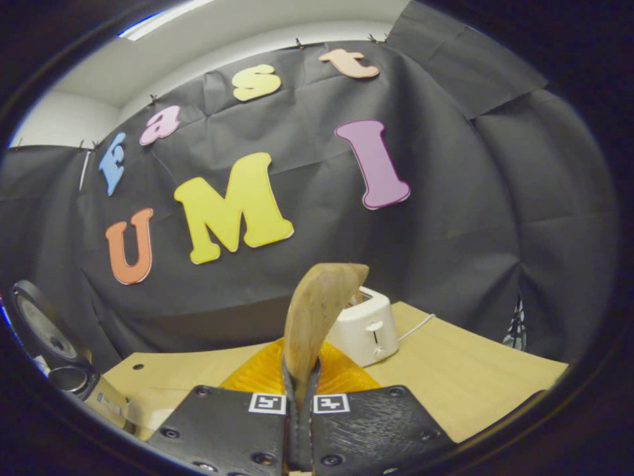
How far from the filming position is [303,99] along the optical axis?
1.986ft

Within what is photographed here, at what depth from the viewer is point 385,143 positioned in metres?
0.57

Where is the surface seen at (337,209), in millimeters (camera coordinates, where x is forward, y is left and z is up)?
(581, -57, 89)

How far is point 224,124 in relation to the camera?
2.061ft

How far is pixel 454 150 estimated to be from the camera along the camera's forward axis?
57.5cm

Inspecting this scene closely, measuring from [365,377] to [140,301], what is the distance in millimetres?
882

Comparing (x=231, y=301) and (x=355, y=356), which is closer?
(x=355, y=356)

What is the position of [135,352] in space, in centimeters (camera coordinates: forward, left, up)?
(58.3, 82.9, -57.8)

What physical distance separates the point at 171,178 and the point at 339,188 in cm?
59.0

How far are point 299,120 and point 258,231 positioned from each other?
1.373ft

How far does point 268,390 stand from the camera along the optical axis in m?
0.07

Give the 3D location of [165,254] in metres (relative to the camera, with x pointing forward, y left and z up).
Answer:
(0.608, 0.513, -0.053)

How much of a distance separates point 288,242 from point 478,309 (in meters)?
0.71

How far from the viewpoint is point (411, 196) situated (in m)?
0.58

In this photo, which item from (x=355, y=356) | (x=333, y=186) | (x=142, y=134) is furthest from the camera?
(x=142, y=134)

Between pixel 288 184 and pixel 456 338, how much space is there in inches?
24.84

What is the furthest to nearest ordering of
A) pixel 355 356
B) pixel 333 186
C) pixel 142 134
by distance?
pixel 142 134 > pixel 333 186 > pixel 355 356

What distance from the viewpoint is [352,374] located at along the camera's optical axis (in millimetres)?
88

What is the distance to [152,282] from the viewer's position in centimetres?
59.8

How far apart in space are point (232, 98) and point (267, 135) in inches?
11.89

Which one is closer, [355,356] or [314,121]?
[355,356]

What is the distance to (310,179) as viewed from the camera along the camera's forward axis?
0.59 meters

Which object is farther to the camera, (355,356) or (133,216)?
(133,216)
